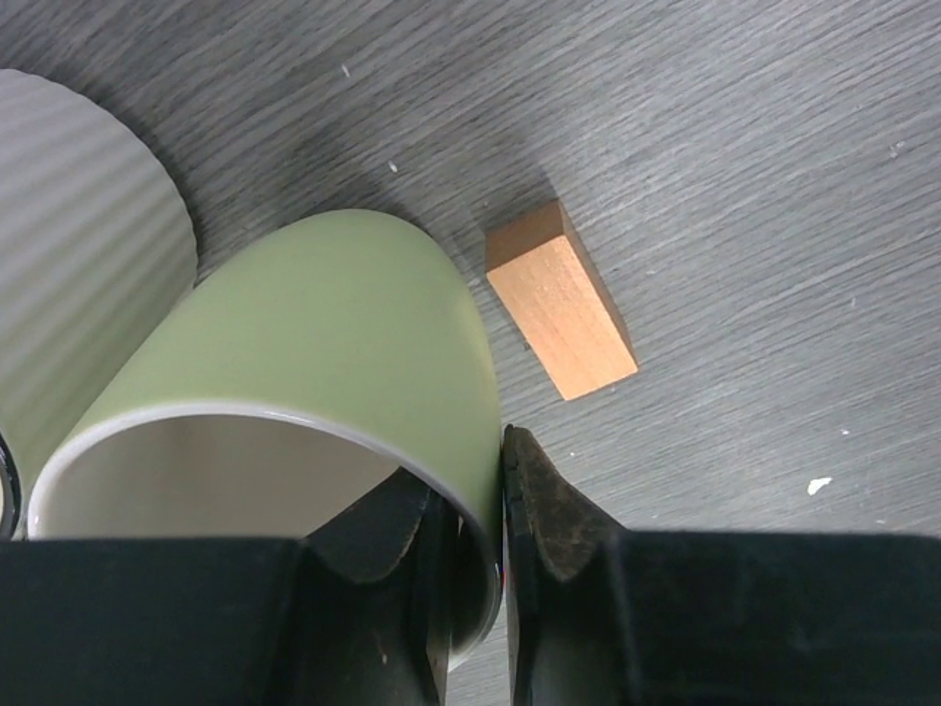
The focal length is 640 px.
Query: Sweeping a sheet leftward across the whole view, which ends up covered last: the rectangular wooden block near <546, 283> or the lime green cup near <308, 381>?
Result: the lime green cup
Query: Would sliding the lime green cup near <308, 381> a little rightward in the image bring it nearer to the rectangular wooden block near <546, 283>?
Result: yes
